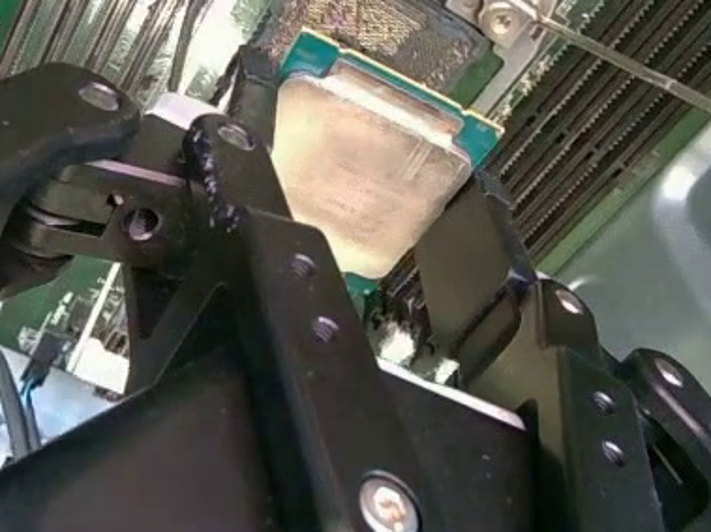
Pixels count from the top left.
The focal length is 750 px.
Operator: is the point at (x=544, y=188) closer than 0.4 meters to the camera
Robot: yes
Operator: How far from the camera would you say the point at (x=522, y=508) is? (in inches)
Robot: 3.3 inches
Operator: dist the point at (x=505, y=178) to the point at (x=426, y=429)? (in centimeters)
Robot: 13.3 centimeters
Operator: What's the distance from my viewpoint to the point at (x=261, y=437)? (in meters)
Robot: 0.071 meters
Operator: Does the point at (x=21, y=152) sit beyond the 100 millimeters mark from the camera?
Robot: no
